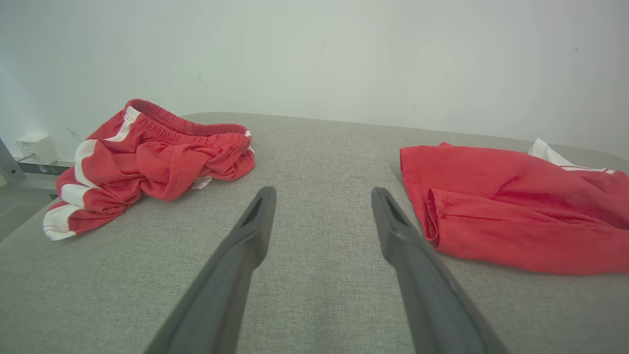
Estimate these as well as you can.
Checking: how far is point column 249, row 216 from point column 321, row 44 (centimetres)? No need to be exact. Answer in JSON.
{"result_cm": 62}
am i right that point column 321, row 44 is further from camera than point column 448, row 223
Answer in JSON.
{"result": true}
Report the depth value at point column 133, row 267. In centimetres, please. No need to be exact. Answer in JSON.
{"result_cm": 20}
What's the distance between point column 448, row 223 and point column 529, row 163 (centimetres)? No need to be exact. Answer in JSON.
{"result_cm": 14}
How far from the camera would you say point column 355, row 41 is (centimetres)? No need to be exact. Answer in JSON.
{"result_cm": 58}
What's the z-distance of point column 529, row 163 from the camera (centimetres)? No need to be exact. Answer in JSON.
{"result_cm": 27}
How far is point column 111, row 44 from me, looking through this camera (centimetres)? No need to be exact. Answer in JSON.
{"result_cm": 60}
Estimate the camera's range to point column 249, row 216. In centimetres, please. No need to be exact. Answer in JSON.
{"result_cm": 9}
